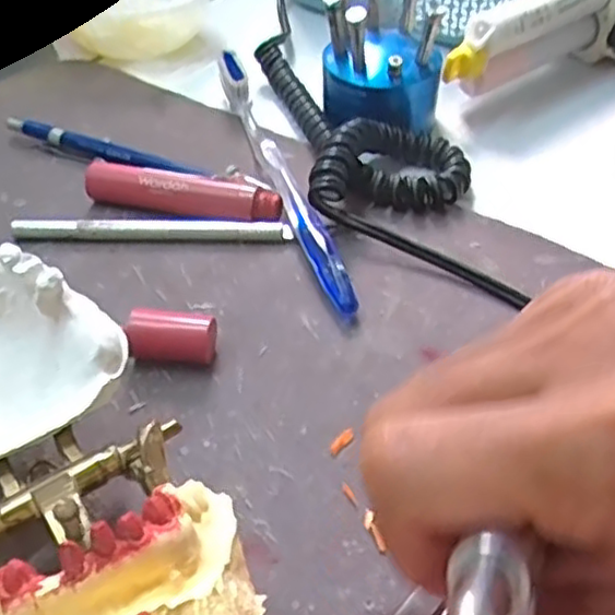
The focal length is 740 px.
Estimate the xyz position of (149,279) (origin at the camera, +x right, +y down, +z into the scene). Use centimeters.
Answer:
(-6.4, -1.2, 30.3)

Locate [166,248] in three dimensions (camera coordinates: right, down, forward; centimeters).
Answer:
(-6.0, -2.5, 31.7)

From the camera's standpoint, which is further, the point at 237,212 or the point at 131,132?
the point at 131,132

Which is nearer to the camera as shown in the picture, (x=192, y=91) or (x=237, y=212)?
(x=237, y=212)

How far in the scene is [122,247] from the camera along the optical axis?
12.56 inches

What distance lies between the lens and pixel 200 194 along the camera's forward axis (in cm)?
32.0

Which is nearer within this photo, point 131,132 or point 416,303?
point 416,303

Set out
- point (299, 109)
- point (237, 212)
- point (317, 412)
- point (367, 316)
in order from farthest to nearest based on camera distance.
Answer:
point (299, 109)
point (237, 212)
point (367, 316)
point (317, 412)

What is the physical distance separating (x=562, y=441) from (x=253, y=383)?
15.9 cm

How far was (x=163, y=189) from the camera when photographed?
32.2cm

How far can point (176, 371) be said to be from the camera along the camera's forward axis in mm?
271

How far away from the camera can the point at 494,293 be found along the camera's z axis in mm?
295

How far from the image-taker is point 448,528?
0.124 metres

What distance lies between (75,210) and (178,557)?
8.69 inches

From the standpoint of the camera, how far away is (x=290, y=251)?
0.316 m

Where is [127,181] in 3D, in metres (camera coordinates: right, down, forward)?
(-0.079, -0.055, 0.326)

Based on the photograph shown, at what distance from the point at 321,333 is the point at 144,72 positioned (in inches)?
8.90

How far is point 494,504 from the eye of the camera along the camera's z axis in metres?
0.121

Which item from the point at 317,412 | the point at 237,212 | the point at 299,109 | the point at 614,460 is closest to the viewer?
the point at 614,460

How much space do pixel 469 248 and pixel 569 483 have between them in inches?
8.27

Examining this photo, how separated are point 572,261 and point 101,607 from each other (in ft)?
0.778

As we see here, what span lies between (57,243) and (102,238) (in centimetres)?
1.9

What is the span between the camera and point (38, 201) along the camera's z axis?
340 millimetres
